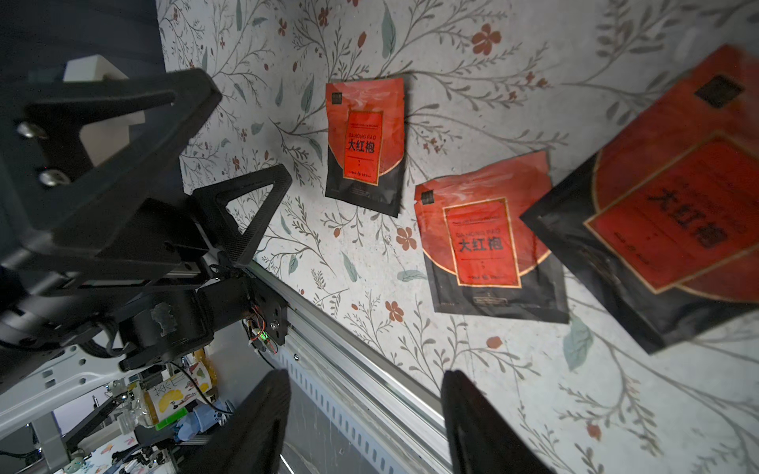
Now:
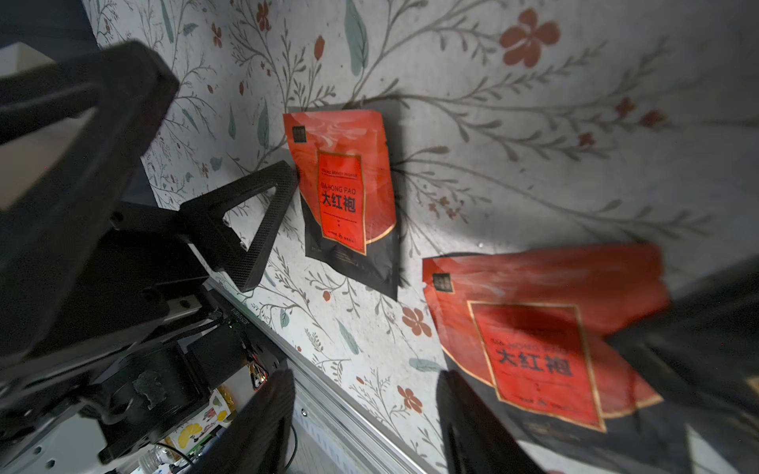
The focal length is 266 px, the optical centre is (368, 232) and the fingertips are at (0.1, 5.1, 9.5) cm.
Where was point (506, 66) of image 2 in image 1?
[474, 54]
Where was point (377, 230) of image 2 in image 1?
[388, 165]
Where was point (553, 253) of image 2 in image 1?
[494, 166]
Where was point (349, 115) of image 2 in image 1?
[378, 83]
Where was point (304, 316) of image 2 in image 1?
[313, 257]
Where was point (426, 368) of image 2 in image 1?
[409, 277]
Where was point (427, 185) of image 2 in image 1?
[423, 130]
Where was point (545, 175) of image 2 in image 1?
[492, 118]
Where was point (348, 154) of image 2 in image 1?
[373, 110]
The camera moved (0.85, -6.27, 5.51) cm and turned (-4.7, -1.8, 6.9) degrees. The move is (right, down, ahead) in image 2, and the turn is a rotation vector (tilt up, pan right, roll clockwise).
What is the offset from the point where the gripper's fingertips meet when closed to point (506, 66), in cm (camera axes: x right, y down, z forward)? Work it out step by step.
Match in image 1: (474, 54)
Lens distortion: small, but non-square pixels can throw off triangulation
Depth by eye ≈ 8.3 cm
Right of the camera ≈ 4.4 cm
Down from the camera ≈ -4.8 cm
From the fingertips = (right, down, depth) - fingertips = (4.4, -4.8, 8.3) - (0.1, 5.1, 9.5) = (4.3, -9.9, -1.2) cm
Between the fingers? no
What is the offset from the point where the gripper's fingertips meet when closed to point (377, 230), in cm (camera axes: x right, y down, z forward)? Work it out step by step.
Match in image 1: (388, 165)
Lens distortion: small
Without the rotation = (388, 165) rotated by (4.7, 1.8, -6.9) degrees = (387, 139)
Parallax in y = 139 - 230 = -91 px
Pixels from centre = 139 - 232 = -93 px
Depth = (focal length · move down - pixels from centre · move ahead) / parallax = (266 · (-6.27) - (-93) · 5.51) / (-91) = (-1667.82 - (-512.43)) / (-91) = -1155.39 / (-91) = 12.7 cm
Right of the camera = (x - centre x) · depth / focal length = (377 - 368) · 12.7 / 266 = 0.4 cm
Down from the camera = (y - centre y) · depth / focal length = (230 - 232) · 12.7 / 266 = -0.1 cm
From the fingertips = (right, down, depth) - fingertips = (0.4, -0.1, 12.7) - (0.1, 5.1, 9.5) = (0.3, -5.2, 3.2) cm
Between the fingers? no
